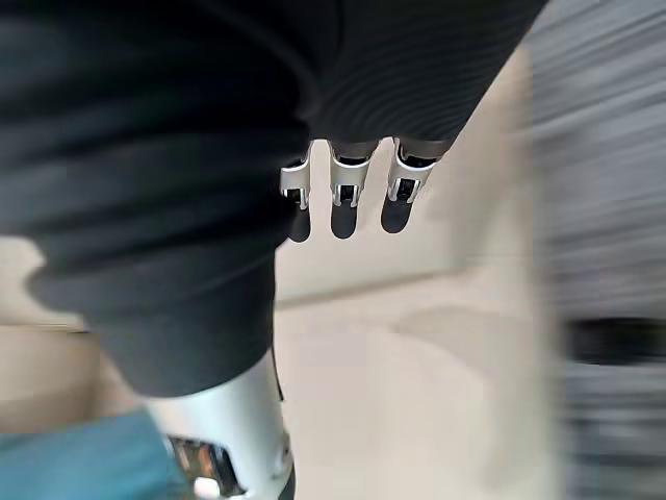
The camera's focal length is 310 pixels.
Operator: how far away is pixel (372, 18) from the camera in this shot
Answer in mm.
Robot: 51
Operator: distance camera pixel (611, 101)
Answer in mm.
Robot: 477
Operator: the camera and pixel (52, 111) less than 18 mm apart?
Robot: no
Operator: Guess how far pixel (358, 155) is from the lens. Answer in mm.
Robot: 122
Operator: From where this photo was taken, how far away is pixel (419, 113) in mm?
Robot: 72
